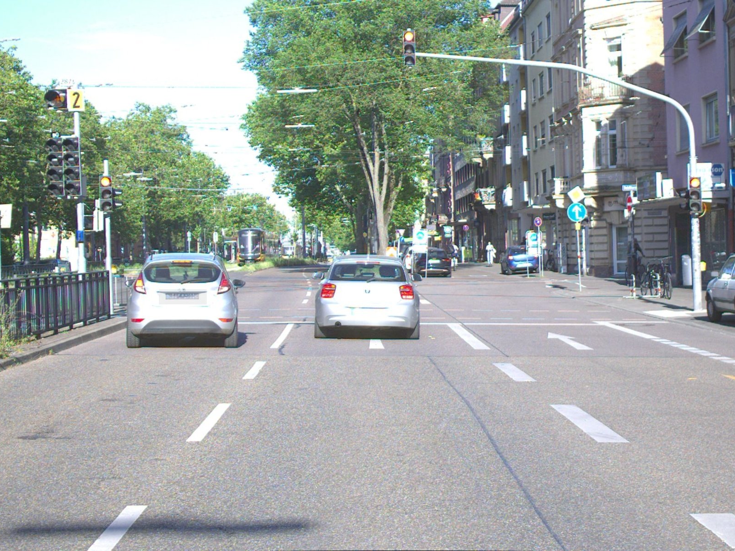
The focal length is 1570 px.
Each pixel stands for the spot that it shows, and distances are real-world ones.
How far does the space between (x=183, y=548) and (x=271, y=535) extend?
1.84 ft

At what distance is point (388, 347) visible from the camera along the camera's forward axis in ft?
78.6

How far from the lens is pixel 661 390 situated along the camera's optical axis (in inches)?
676

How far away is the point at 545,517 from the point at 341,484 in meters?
1.64

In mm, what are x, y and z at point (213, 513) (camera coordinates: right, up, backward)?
(-900, -1378, -9212)

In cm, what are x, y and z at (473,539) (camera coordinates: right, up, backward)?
(57, -140, -838)

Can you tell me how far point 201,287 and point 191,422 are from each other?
9891mm

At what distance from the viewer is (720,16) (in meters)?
48.1

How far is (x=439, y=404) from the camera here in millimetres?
15280

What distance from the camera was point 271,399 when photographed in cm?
1569

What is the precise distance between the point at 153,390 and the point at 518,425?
15.6ft

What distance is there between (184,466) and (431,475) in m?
1.77

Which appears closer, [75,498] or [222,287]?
[75,498]

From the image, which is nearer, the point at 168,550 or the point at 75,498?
the point at 168,550

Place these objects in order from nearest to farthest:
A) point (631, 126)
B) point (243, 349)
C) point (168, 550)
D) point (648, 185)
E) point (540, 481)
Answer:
1. point (168, 550)
2. point (540, 481)
3. point (243, 349)
4. point (648, 185)
5. point (631, 126)

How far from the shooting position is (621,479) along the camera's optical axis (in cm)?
1052

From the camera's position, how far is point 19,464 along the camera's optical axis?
11043 millimetres

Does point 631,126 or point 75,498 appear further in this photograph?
point 631,126

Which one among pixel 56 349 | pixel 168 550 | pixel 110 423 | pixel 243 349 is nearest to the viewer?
pixel 168 550

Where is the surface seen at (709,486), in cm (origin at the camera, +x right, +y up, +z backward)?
(223, -137, -1023)

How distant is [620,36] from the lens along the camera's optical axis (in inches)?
2797

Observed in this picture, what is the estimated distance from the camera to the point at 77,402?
15.4m

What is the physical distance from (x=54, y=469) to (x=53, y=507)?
5.23ft
